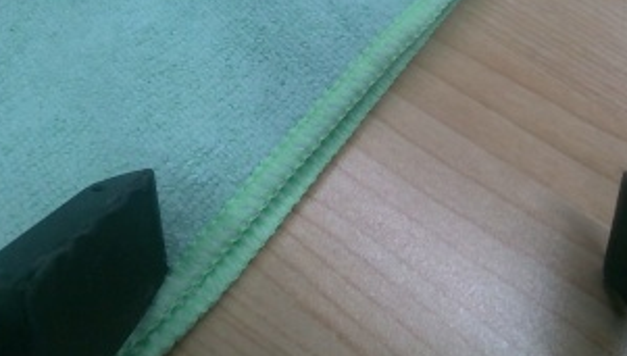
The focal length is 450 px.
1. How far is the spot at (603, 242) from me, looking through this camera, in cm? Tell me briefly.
Estimated at 9.4 cm.
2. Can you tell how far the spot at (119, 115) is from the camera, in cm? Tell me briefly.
Somewhere near 10.0 cm.
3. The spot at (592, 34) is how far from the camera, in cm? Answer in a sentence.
I'd say 11.6 cm.
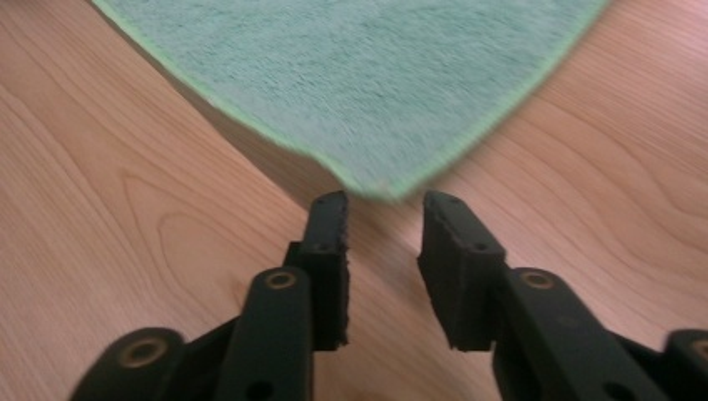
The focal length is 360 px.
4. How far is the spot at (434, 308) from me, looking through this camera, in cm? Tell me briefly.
Estimated at 9.0 cm.
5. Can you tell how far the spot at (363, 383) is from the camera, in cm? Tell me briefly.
Somewhere near 11.6 cm.
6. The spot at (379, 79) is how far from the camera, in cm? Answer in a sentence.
I'd say 15.8 cm.
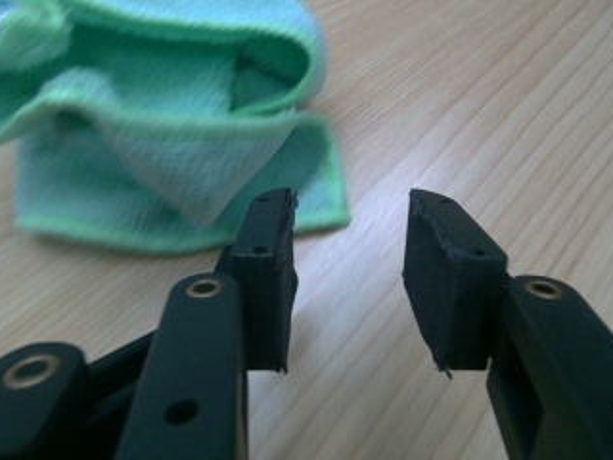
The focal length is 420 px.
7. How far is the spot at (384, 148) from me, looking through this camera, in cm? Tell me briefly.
Estimated at 16.9 cm.
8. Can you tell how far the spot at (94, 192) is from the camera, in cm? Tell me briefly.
Somewhere near 14.9 cm.
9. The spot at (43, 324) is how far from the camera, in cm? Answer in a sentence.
I'd say 13.9 cm.
